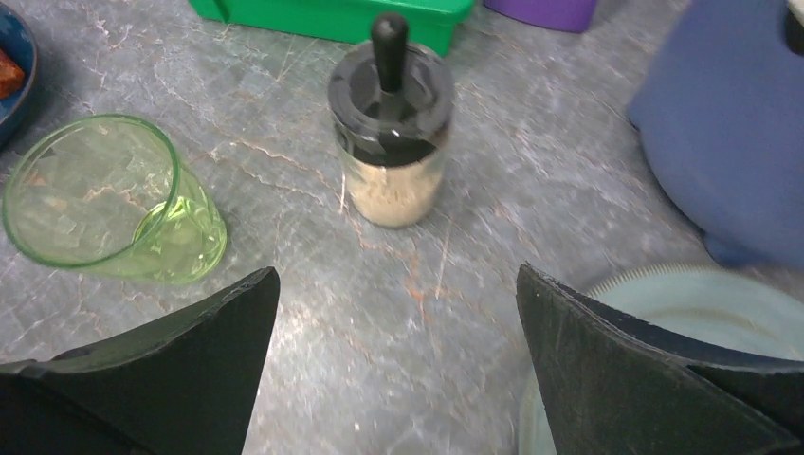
To push the green cup off the nearer of the photo's left and right edges, which side of it do I poke, right or left?
Right
To keep the green cup from colliding with the black-lidded jar, which sideways direction in the image should it not be moved, right or left?
Right
Pulling the teal plate at 704,302 to centre it in the picture: is the leading edge its right or left side?
Left
Would lifting the teal plate at 704,302 straight up in the picture leave it on the right side of the image?
Yes
